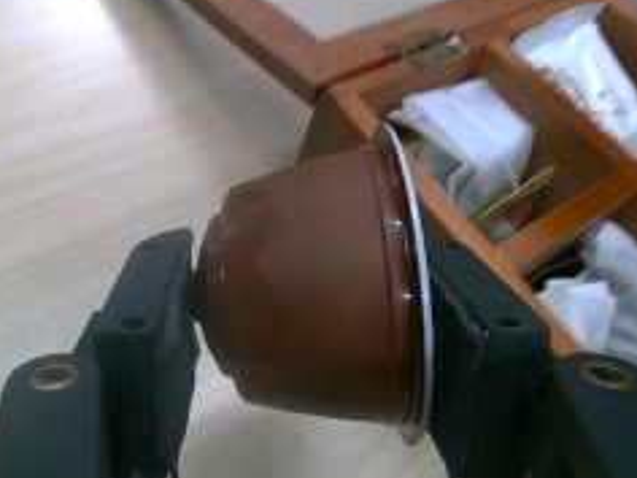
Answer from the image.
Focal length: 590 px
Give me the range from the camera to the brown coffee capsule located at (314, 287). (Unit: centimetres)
Depth: 8.5 centimetres.
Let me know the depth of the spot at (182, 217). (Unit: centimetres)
Estimated at 18.8 centimetres.
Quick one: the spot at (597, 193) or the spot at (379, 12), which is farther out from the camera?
The spot at (379, 12) is further away.
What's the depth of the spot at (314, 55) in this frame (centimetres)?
I'd estimate 17.6 centimetres.
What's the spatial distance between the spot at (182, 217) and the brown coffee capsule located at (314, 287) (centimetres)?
approx 11.3 centimetres
